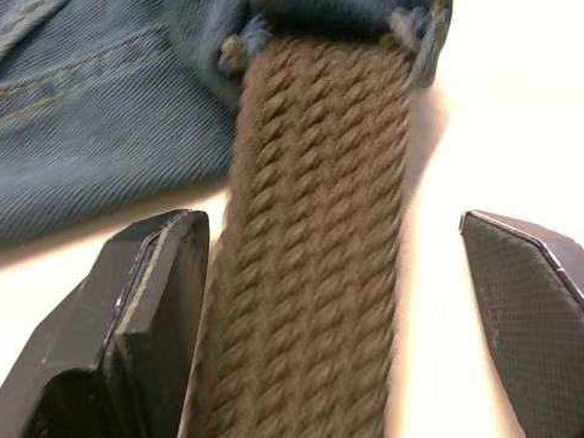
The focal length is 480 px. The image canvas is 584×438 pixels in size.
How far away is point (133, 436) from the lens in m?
0.06

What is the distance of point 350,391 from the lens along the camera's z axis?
0.08 metres

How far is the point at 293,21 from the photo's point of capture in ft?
0.31

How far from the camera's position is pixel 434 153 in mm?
116

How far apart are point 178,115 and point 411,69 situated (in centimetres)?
5.3

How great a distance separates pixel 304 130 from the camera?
9.3 centimetres

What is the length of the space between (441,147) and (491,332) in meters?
0.05

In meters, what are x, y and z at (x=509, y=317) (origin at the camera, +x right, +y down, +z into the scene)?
(0.037, 0.017, 0.080)

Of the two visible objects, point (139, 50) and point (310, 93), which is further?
point (139, 50)

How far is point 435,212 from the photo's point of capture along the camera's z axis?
11.0cm

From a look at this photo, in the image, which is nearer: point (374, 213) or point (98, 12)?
point (374, 213)

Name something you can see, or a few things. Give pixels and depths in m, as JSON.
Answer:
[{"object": "braided belt", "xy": [314, 333], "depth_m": 0.082}]

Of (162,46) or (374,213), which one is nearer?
(374,213)

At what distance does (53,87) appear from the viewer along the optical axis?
117 mm

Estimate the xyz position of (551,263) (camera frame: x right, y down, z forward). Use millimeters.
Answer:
(39, 7, 69)

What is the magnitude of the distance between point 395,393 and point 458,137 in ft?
0.21

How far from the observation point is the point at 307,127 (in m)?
0.09

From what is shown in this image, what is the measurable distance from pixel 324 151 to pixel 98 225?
0.06 metres
